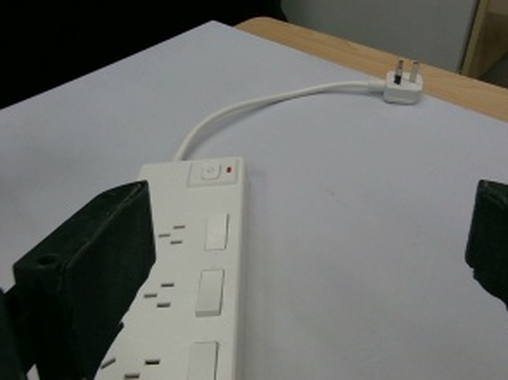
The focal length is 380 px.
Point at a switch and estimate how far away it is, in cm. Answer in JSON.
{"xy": [213, 277], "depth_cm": 22.1}
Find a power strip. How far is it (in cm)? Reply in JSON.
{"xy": [177, 341], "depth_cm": 19.5}
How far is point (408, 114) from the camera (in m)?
0.363
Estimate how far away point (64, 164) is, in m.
0.351
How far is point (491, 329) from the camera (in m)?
0.209
